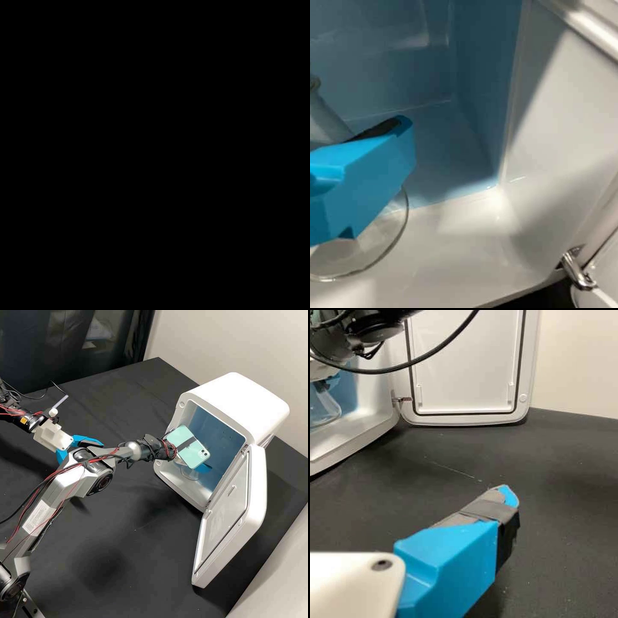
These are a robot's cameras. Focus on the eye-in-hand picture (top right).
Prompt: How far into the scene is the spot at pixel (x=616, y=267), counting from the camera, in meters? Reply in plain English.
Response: The range from the camera to the spot at pixel (x=616, y=267) is 0.117 m.

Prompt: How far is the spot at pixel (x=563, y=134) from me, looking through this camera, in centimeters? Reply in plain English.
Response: From the lens, the spot at pixel (x=563, y=134) is about 11.6 cm away.

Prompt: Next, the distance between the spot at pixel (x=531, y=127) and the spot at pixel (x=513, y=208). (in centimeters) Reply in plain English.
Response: The distance from the spot at pixel (x=531, y=127) to the spot at pixel (x=513, y=208) is 6.1 cm.

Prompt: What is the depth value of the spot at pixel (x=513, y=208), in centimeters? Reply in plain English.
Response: The camera sees the spot at pixel (x=513, y=208) at a depth of 17.7 cm.

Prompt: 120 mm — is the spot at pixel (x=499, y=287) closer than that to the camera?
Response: nope

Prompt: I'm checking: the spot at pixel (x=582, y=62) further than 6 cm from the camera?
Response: yep

